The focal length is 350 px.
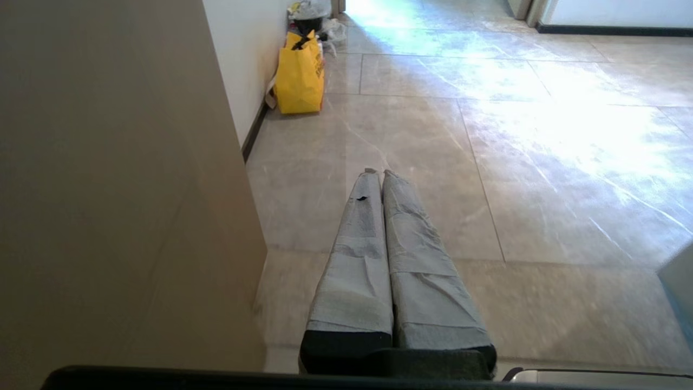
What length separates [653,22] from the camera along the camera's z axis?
199.0 centimetres

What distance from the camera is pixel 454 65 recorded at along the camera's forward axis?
1.725m

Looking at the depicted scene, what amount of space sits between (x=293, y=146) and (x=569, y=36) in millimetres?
1834

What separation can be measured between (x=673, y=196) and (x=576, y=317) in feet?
2.127

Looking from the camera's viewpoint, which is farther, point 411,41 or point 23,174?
point 411,41

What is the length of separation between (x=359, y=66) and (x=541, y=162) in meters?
0.946

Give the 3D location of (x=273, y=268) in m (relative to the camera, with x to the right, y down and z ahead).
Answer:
(-0.188, 0.169, 0.896)

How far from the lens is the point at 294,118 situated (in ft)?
4.548

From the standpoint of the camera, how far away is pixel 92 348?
0.260 metres

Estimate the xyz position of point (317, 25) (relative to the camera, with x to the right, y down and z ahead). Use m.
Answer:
(-0.150, -0.880, 1.740)

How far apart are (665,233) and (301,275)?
3.393ft

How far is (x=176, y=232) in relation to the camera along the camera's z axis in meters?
0.374

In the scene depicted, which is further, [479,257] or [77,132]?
[479,257]

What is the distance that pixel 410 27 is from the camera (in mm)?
2080

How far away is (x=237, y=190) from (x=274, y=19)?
114.9 cm

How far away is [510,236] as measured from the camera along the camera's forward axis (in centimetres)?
98.4

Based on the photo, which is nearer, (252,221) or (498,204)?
(252,221)

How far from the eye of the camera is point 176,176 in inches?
14.98

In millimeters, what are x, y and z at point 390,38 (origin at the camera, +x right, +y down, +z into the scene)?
(237, -916, 1957)

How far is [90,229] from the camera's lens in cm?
25.6

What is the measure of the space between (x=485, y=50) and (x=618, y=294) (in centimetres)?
143.6

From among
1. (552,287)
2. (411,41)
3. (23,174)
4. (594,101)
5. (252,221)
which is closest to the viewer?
(23,174)

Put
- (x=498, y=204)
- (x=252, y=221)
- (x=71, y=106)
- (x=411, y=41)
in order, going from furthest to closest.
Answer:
(x=411, y=41) > (x=498, y=204) > (x=252, y=221) > (x=71, y=106)
